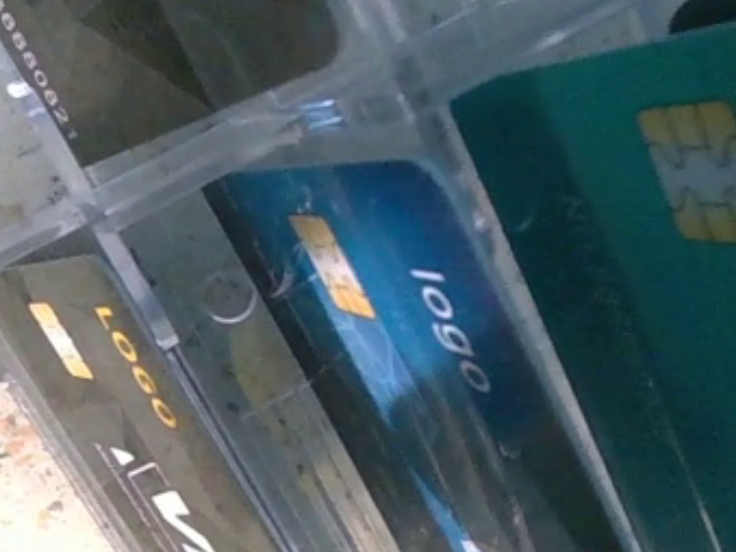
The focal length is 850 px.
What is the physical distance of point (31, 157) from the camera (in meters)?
0.12

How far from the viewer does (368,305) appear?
0.08 metres

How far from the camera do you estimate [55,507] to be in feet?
0.43

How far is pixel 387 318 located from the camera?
0.262 feet

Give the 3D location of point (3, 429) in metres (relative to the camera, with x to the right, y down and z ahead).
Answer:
(-0.057, 0.024, 0.128)

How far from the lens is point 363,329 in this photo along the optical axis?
3.25 inches

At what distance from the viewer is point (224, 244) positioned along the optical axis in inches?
3.33

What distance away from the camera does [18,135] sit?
0.387 feet

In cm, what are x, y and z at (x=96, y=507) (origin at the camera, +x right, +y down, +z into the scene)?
(-4.2, 3.6, 12.8)

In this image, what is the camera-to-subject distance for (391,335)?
0.08 m

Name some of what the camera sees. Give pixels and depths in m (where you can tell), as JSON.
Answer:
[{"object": "tray", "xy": [226, 140]}, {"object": "cards", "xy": [420, 344], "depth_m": 0.079}]
